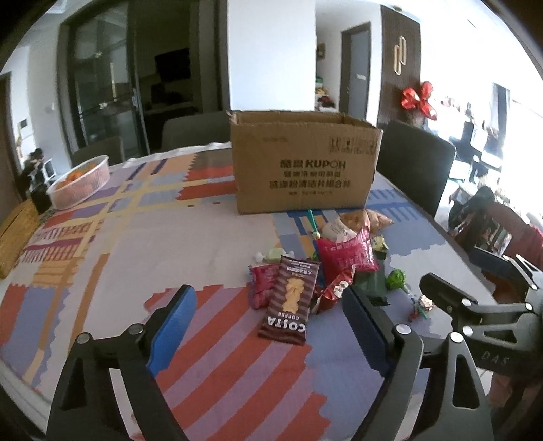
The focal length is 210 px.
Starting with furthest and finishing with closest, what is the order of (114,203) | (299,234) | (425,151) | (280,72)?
(280,72), (425,151), (114,203), (299,234)

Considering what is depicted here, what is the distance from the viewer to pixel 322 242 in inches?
9.18

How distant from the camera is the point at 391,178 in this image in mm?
747

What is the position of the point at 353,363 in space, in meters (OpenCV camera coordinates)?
(0.081, 0.127, 0.158)

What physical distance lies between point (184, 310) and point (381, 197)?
42.6 centimetres

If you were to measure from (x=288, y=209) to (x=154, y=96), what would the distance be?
3.805 meters

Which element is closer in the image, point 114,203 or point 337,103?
point 114,203

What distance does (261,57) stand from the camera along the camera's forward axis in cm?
103.8

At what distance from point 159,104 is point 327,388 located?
3.984 m

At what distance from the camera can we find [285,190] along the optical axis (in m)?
0.319

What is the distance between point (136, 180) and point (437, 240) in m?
0.726

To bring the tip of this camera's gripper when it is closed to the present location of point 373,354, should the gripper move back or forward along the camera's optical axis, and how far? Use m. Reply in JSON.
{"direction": "back", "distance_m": 0.063}

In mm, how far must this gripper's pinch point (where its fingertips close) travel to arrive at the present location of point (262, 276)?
101

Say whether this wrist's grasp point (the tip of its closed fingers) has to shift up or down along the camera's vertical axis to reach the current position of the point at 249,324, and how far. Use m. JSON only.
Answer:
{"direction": "down", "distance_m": 0.061}

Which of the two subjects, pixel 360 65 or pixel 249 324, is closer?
pixel 249 324

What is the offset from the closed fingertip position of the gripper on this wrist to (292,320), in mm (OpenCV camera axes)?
(23, 52, 57)

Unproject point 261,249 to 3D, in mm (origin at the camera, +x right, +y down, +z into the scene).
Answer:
(-10, 25, 282)

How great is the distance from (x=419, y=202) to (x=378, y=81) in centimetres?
218.6

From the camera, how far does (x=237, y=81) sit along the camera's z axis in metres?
1.130

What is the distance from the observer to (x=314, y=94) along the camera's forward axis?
49.25 inches

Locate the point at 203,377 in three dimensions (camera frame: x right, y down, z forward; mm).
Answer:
(-60, 135, 151)

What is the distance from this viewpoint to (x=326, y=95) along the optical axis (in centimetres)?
318.7

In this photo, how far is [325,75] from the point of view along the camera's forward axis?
3092 millimetres

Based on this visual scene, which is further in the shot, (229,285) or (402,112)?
(402,112)

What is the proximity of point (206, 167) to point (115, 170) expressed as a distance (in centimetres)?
41.6

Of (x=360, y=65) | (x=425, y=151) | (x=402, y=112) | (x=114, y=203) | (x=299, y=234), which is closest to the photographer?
(x=299, y=234)

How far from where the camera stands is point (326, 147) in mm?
275
